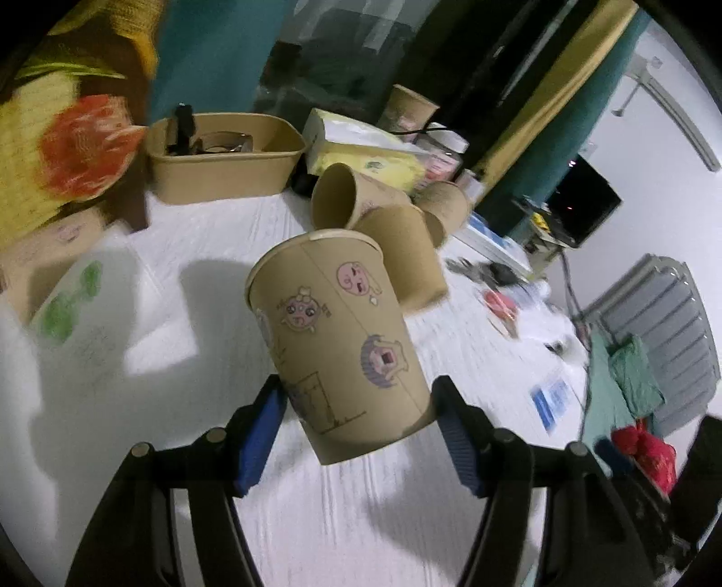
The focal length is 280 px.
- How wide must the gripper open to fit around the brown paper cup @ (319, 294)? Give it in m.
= 0.056
